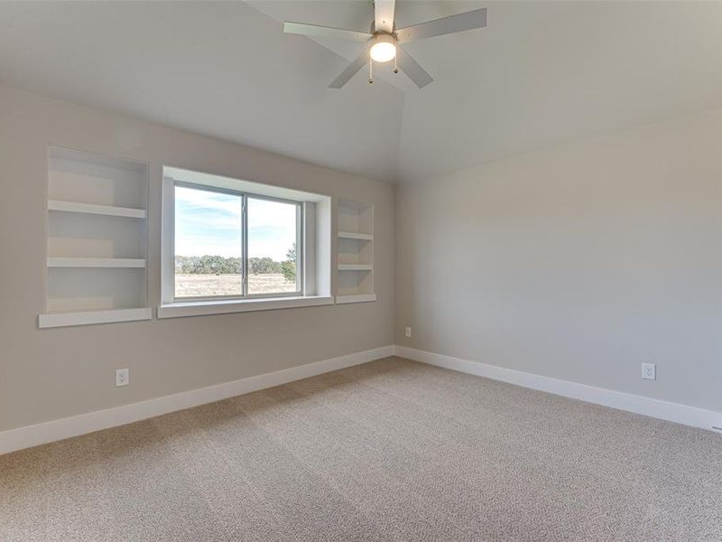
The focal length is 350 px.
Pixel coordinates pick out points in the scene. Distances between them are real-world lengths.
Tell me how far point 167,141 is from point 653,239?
398 cm

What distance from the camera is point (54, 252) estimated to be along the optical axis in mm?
2498

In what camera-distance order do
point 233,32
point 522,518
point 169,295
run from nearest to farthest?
point 522,518, point 233,32, point 169,295

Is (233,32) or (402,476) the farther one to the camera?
(233,32)

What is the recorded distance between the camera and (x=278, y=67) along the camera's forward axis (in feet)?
8.72

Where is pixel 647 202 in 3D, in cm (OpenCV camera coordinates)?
(228, -54, 284)

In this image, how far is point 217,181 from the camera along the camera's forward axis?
3.29m

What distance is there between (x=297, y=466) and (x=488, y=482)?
108 centimetres

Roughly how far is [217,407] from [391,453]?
1.56 metres

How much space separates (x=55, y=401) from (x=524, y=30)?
4086 millimetres

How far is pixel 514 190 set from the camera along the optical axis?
3618mm

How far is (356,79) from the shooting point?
2977mm

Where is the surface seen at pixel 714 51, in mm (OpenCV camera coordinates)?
(2229, -1389, 2259)

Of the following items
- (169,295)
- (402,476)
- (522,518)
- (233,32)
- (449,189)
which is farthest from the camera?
(449,189)

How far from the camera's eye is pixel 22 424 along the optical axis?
2.22 meters

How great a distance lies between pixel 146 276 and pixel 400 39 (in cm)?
247

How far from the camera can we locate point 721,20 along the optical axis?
211cm

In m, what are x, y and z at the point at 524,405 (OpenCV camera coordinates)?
(1.39, 1.14, 3.02)

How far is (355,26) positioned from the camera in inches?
96.5

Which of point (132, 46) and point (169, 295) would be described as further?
point (169, 295)

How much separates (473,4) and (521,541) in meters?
2.96

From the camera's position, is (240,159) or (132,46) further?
(240,159)

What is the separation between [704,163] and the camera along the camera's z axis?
2612 millimetres
